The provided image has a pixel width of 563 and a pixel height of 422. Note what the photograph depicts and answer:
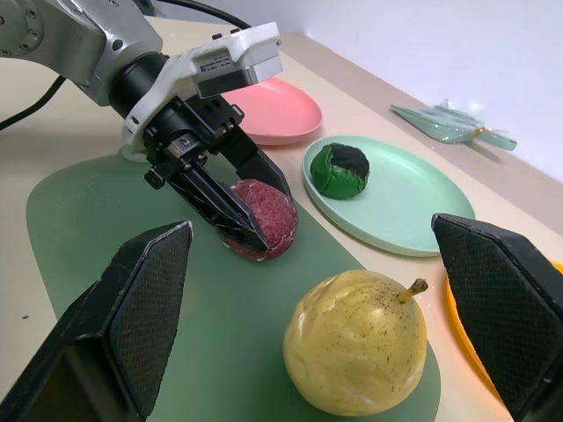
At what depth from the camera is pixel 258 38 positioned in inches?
7.03

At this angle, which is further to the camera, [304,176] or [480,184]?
[480,184]

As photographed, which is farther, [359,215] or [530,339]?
[359,215]

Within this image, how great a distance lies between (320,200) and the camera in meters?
0.321

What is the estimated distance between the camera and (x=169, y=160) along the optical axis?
215mm

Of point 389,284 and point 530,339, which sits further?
point 389,284

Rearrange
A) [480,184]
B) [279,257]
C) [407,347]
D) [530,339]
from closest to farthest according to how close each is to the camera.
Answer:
[530,339] → [407,347] → [279,257] → [480,184]

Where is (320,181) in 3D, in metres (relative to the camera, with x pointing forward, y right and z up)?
(0.345, 0.043, 0.029)

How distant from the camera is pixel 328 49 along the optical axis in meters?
0.834

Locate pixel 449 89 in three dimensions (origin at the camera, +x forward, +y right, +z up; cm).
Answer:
(65.9, 32.7, 23.1)

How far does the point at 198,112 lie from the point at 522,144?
23.85 inches

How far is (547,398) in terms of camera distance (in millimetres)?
62

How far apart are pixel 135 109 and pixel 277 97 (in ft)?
1.075

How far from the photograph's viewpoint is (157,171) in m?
0.222

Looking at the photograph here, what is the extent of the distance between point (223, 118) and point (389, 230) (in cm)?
19.1

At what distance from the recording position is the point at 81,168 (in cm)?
29.4

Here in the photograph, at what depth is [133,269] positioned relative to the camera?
67 millimetres

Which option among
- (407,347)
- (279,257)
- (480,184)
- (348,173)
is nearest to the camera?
(407,347)

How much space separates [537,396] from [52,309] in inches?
8.91

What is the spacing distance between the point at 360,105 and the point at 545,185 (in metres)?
0.317

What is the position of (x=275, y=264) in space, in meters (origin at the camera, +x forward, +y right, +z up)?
(0.269, -0.001, -0.042)

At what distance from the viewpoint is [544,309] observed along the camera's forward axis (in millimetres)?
61

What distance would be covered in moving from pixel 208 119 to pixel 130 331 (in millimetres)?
183
